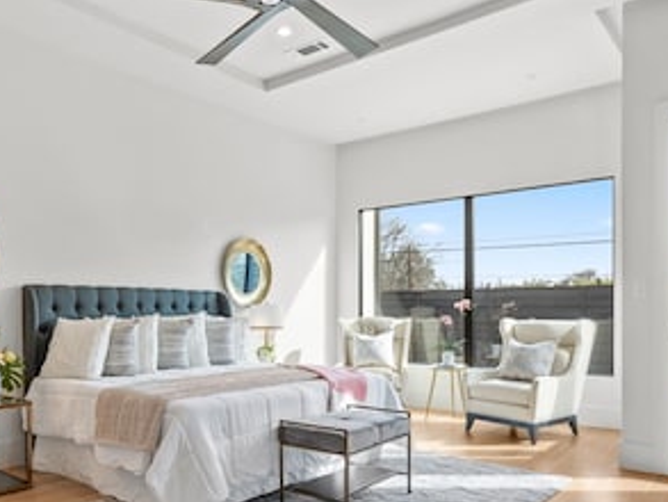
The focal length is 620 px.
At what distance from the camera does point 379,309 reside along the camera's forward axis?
25.0 ft

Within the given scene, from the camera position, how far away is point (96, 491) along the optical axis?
3.54 metres

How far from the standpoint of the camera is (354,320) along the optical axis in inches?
280

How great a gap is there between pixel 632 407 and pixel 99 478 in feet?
11.8

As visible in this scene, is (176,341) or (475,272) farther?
(475,272)

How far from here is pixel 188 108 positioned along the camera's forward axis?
5847mm

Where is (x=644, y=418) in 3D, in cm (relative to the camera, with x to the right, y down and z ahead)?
(207, 116, 441)

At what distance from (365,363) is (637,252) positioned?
115 inches

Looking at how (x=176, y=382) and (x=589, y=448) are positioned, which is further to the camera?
(x=589, y=448)

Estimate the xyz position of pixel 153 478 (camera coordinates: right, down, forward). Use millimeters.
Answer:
(-942, 1178, 3025)

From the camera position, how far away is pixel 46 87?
4.63 m

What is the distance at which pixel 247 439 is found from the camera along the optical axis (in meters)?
3.37

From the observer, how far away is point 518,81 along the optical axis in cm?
591

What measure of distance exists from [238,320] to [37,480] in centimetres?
202

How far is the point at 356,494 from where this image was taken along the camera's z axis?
11.9ft

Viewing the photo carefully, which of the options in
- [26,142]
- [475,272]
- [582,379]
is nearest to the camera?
[26,142]

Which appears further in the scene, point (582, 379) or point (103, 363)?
point (582, 379)

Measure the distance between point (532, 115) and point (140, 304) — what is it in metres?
4.28

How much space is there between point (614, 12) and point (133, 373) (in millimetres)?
4248

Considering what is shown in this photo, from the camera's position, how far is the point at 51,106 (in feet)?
15.3

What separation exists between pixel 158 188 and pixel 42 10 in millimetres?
1755

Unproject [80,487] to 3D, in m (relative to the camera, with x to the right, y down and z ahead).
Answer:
(-1.61, 1.50, 3.65)

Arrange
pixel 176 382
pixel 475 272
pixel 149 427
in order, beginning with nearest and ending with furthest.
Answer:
pixel 149 427, pixel 176 382, pixel 475 272
